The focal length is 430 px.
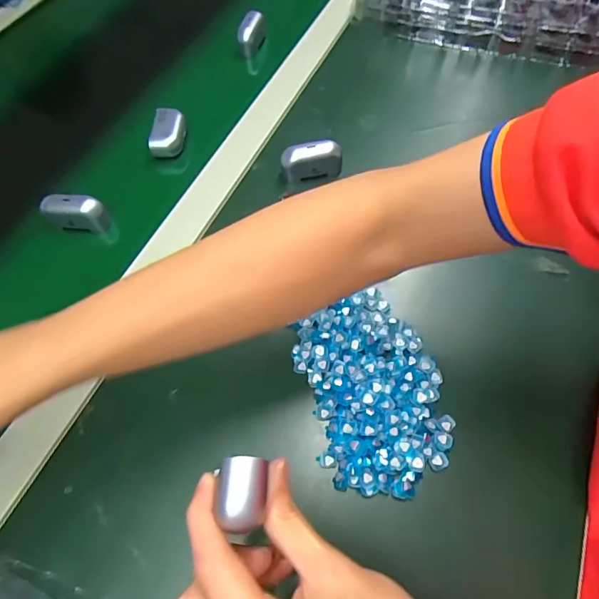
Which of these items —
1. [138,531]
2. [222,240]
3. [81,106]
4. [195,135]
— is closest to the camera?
[222,240]

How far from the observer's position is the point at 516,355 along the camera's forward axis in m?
0.36

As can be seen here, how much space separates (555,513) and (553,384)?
0.313 ft

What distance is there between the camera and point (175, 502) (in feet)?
1.06

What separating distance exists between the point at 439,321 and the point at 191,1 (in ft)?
3.42

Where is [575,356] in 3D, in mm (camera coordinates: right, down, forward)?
(217, 45, 341)

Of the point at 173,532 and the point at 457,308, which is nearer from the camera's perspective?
the point at 173,532

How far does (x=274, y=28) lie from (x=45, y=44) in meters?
0.65

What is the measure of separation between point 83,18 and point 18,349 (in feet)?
3.58

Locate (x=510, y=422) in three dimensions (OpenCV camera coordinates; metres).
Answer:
(0.173, 0.101, 0.357)

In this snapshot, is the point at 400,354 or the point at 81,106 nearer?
the point at 400,354

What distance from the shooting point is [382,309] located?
1.169 ft

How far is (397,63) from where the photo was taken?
54.1 centimetres

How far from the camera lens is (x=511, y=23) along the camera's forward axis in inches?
19.42

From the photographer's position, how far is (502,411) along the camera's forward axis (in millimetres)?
361

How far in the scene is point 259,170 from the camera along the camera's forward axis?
17.40 inches

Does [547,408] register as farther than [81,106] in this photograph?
No

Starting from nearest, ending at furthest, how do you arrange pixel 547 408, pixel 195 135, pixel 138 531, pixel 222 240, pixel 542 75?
pixel 222 240 < pixel 138 531 < pixel 547 408 < pixel 542 75 < pixel 195 135

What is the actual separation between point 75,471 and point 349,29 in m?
0.58

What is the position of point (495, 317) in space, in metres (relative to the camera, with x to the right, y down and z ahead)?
(0.167, 0.015, 0.369)

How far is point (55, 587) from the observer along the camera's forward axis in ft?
0.89

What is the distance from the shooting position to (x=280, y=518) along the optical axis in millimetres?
209

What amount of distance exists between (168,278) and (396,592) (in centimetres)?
18.4
